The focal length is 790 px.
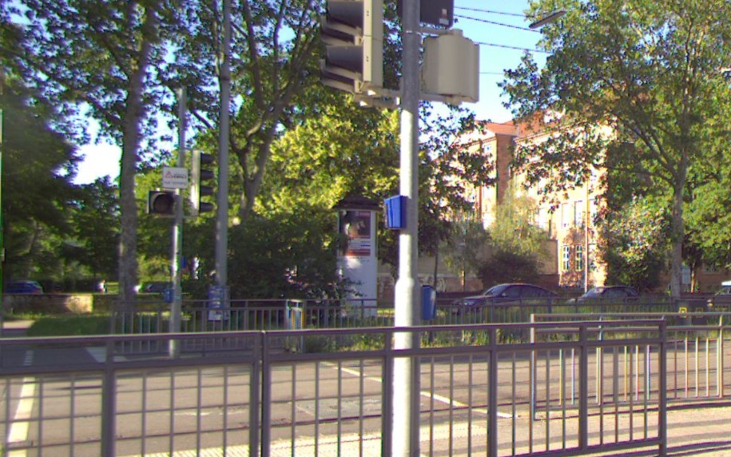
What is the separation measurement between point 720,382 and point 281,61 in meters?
17.9

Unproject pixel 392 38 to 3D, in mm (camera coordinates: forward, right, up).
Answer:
(4861, 181, 1103)

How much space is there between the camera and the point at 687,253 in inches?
2337

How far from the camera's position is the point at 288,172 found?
48.4m

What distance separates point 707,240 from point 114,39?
46469 mm

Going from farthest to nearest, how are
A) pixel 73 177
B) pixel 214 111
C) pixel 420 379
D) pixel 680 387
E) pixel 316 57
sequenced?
pixel 73 177, pixel 214 111, pixel 420 379, pixel 680 387, pixel 316 57

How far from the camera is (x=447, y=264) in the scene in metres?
69.1

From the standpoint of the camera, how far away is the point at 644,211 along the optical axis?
52.4 metres

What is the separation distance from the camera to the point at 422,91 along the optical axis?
4.94 meters

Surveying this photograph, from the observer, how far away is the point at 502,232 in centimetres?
7296

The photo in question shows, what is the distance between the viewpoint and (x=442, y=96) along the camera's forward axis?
5016 mm

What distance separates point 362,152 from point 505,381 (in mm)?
33444

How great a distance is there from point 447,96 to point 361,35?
0.65 m

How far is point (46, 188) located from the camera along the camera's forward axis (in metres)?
48.9

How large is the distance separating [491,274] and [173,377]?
113 ft

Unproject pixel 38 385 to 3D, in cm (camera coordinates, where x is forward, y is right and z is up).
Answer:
(1031, -377, -180)

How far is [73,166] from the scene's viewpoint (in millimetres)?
51620

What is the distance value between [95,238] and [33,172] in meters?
9.01

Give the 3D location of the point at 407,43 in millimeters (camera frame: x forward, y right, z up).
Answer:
(4964, 271, 1103)

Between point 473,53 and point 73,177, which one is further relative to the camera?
point 73,177

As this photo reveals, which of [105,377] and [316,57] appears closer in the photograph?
[316,57]

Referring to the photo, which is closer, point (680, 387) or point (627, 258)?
point (680, 387)

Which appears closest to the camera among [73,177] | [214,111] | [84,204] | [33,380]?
[33,380]
